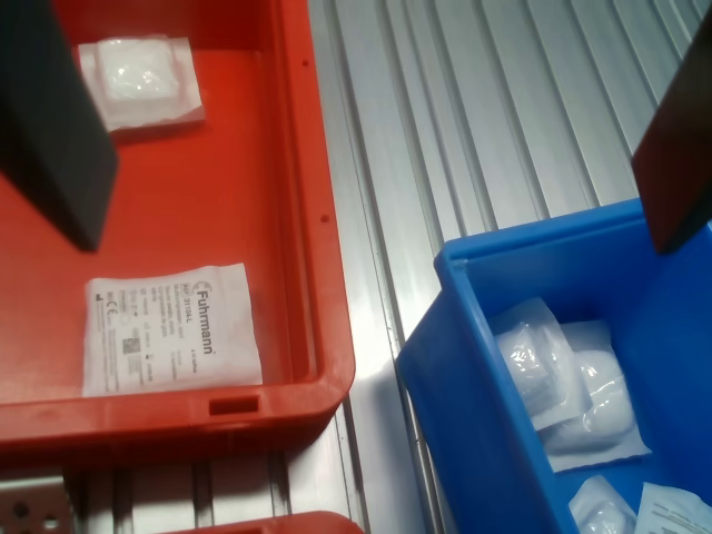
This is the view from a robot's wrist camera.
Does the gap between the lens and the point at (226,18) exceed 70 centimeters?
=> no
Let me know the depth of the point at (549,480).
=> ~26.1 centimeters
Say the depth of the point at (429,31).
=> ~52.6 centimeters
